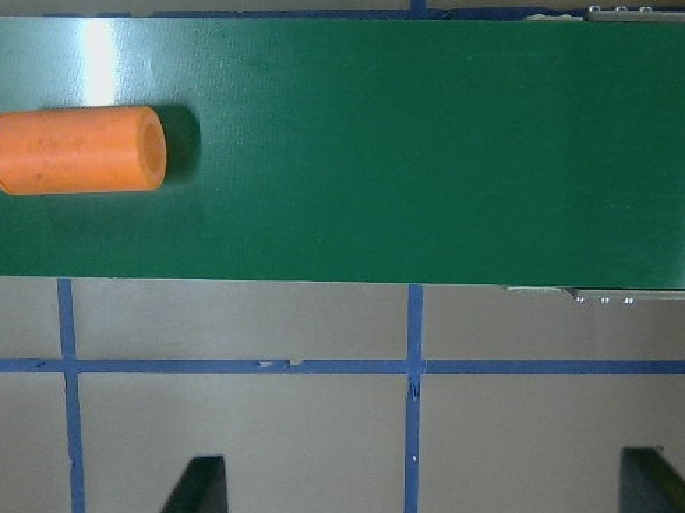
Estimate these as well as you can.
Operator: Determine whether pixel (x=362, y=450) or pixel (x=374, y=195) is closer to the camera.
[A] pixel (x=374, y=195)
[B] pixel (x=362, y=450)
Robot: A
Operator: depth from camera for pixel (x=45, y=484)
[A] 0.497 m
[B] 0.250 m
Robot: A
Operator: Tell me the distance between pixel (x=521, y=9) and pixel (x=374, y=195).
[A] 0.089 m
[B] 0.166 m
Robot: B
